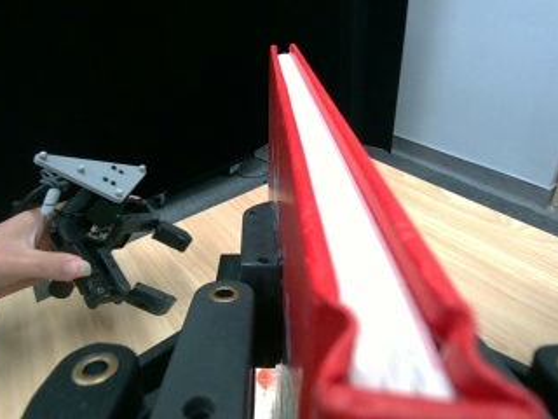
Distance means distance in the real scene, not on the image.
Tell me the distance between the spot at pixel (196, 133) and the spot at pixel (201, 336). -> 1.538 metres
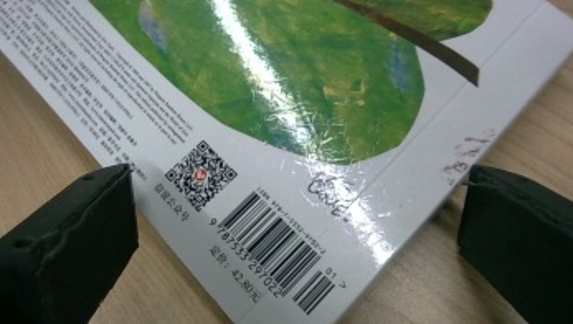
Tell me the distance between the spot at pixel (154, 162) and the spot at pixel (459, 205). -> 0.085 metres
